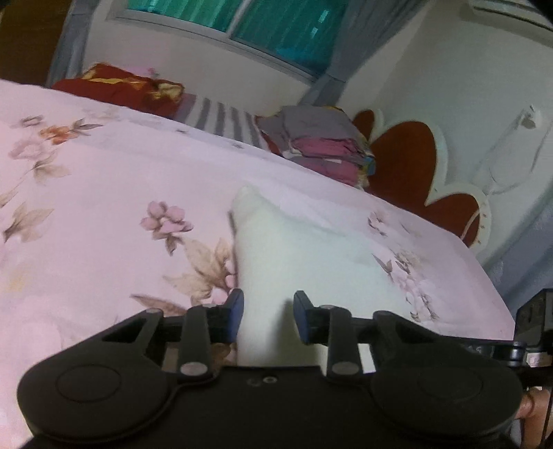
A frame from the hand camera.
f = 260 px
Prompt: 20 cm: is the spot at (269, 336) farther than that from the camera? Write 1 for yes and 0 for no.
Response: 0

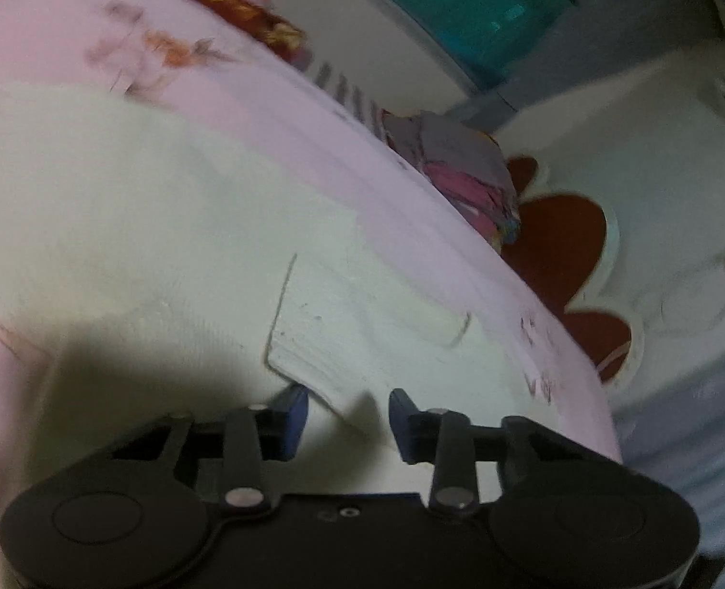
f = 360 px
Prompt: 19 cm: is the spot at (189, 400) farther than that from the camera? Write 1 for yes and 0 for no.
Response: 0

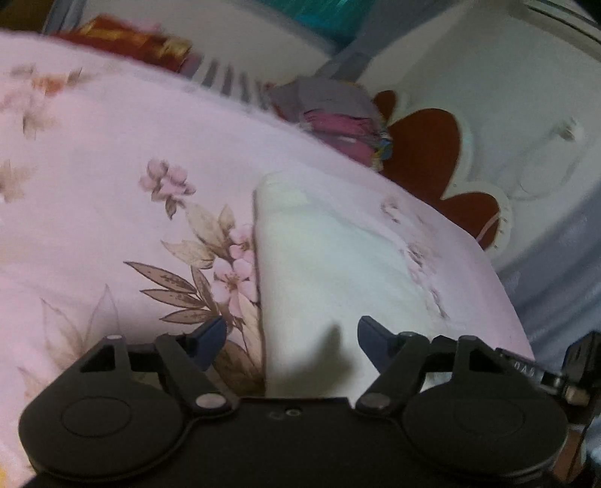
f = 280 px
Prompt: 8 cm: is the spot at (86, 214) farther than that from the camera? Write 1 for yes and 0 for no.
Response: 1

